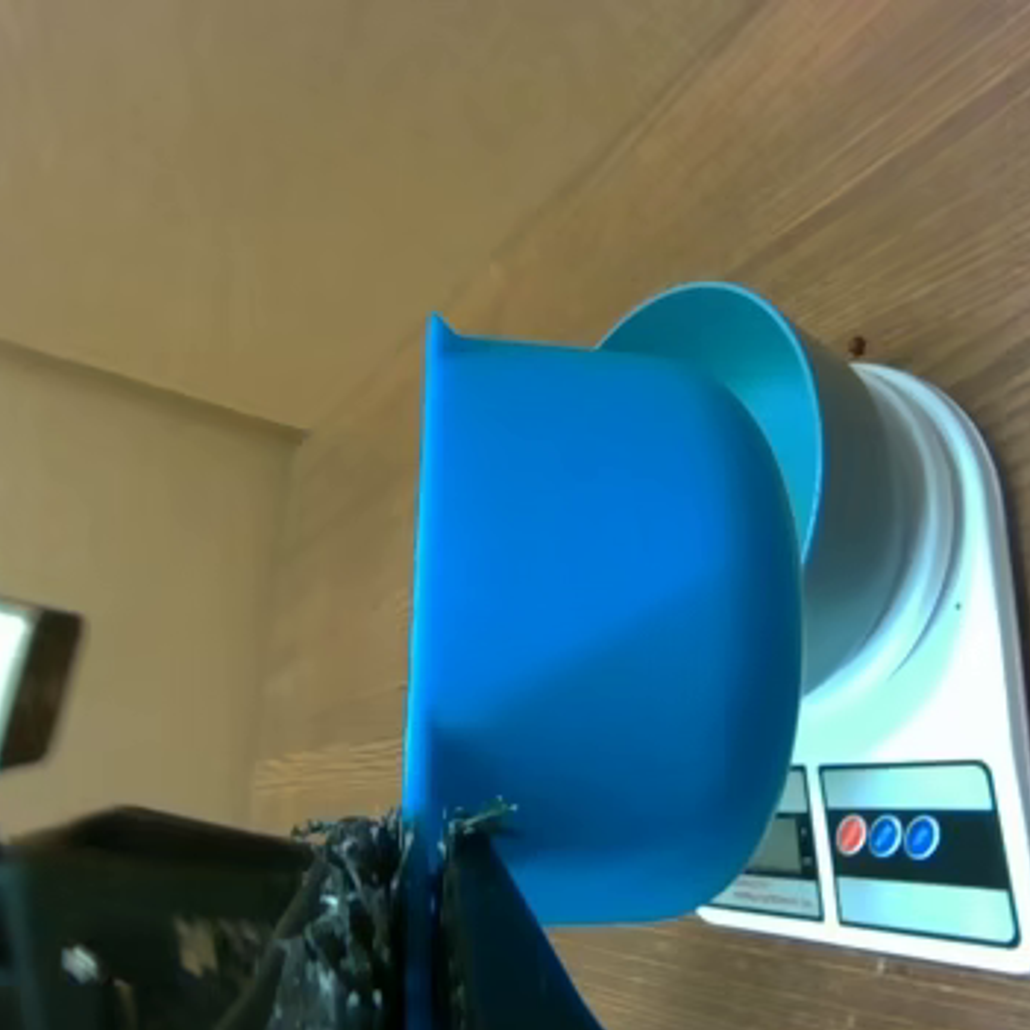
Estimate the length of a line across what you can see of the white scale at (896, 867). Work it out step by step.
Actual size ~ 15.8 cm
Edge pixels: (873, 950), (1002, 501)
Apparent size = sqrt((1002 - 873)**2 + (950 - 501)**2) = 467 px
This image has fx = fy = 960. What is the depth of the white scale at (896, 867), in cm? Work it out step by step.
Depth = focal length * actual size / apparent size = 960 * 15.8 / 467 = 32.5 cm
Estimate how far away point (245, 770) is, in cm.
99.9
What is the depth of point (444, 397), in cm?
11.0
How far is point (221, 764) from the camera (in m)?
0.991
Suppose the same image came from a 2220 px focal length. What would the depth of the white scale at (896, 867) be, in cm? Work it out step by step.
Depth = focal length * actual size / apparent size = 2220 * 15.8 / 467 = 75.1 cm
